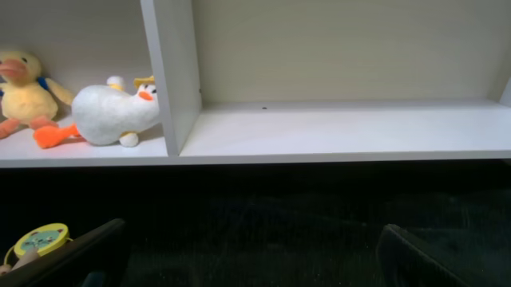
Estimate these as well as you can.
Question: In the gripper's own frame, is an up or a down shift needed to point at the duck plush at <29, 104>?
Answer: You'd move down.

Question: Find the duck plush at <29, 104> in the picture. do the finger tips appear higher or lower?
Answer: In the picture, the finger tips appear lower than the duck plush at <29, 104>.

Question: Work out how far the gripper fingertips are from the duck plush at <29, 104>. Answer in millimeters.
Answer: About 438 millimetres from the duck plush at <29, 104>.

